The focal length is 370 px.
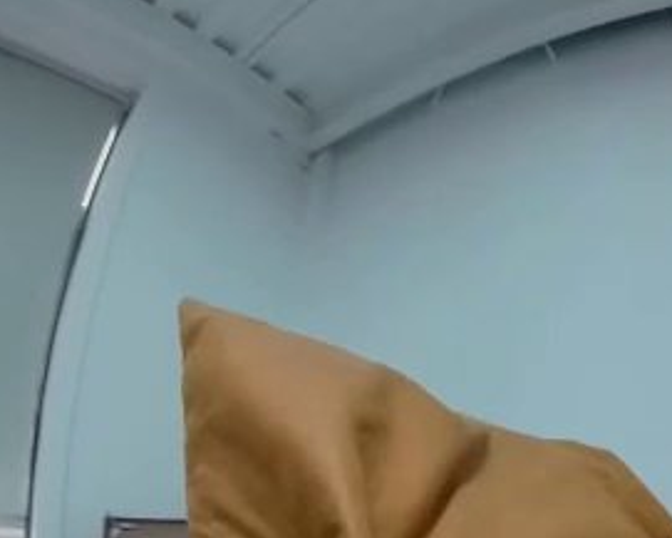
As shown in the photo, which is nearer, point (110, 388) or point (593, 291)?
point (593, 291)

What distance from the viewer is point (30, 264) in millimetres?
1355

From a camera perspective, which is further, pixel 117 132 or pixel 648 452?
pixel 117 132

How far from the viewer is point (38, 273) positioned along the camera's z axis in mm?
1367

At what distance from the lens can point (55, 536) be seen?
3.079 feet

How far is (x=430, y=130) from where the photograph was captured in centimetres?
189.7

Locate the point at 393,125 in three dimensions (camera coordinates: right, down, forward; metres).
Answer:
(0.311, -0.812, 2.127)

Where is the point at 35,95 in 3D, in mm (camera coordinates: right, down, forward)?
(-1373, -902, 1509)

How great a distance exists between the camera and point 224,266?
70.78 inches

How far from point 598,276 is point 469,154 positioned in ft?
2.674

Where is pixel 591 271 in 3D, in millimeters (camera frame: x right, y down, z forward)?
(815, -31, 1089)

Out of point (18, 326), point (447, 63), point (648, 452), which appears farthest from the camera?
point (447, 63)

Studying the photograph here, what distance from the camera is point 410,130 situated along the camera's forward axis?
6.585 feet

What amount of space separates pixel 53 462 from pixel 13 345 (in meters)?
0.511

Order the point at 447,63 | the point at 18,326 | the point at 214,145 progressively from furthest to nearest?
the point at 214,145 → the point at 447,63 → the point at 18,326

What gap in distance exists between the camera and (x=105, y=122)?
1.740m

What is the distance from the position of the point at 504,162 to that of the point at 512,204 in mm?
218

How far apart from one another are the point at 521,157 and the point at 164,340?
1.642 metres

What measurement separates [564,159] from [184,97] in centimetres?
173.1

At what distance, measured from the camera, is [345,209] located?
6.908 feet

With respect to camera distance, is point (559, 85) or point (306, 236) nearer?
point (559, 85)

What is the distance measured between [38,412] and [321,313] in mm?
1366

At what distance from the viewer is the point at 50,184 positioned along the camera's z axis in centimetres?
148.8
